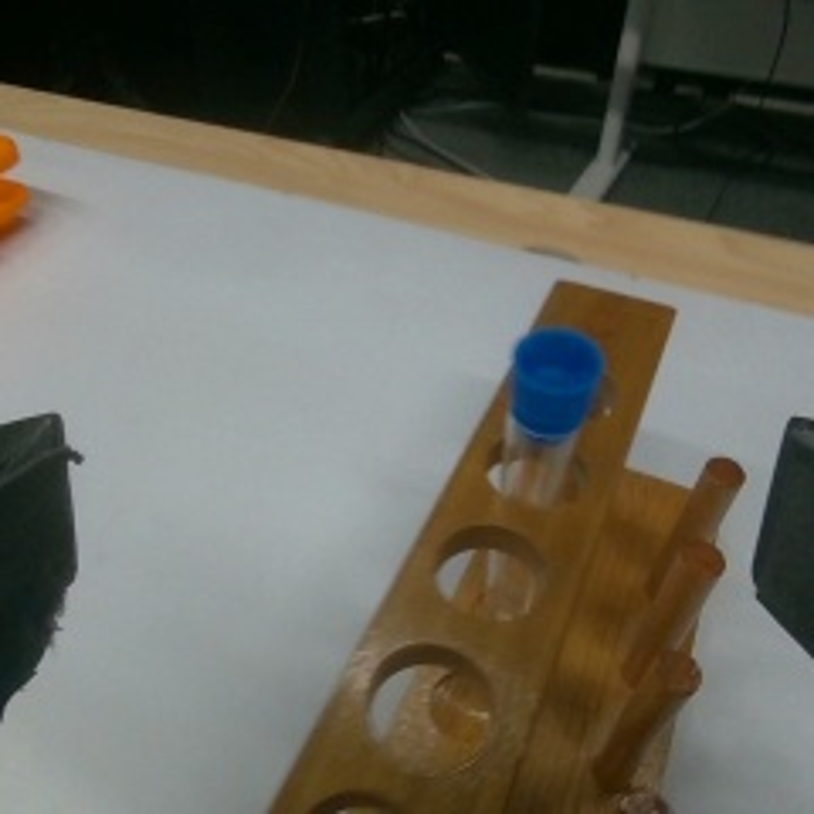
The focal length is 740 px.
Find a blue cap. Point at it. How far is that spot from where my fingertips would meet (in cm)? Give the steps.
Where the fingertips would meet: pixel (395, 462), depth ≈ 11.2 cm
Blue cap: pixel (557, 354), depth ≈ 13.7 cm
Forward = object depth − fingertip depth = 13.7 − 11.2 = 2.5 cm
Right of the fingertips ≈ 3.2 cm
Down from the fingertips ≈ -1.8 cm
Total distance = √(forward² + right² + down²) = √(2.5² + 3.2² + (-1.8)²) = 4.4 cm
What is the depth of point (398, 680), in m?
0.22
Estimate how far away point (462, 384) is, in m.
0.31
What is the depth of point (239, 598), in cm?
24.5
